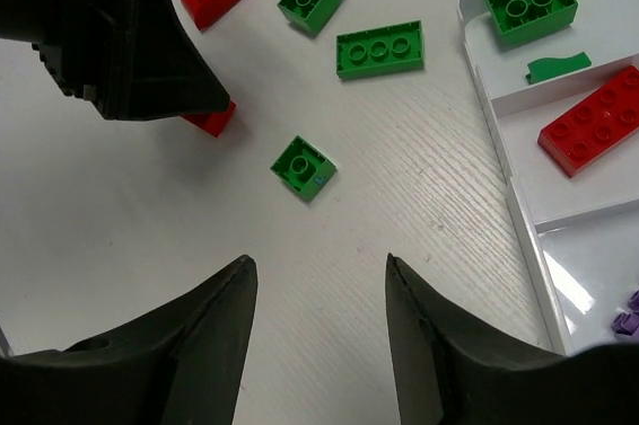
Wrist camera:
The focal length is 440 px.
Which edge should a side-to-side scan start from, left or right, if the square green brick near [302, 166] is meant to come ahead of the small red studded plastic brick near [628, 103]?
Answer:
left
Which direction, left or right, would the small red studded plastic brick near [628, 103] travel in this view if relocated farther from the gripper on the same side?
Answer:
right
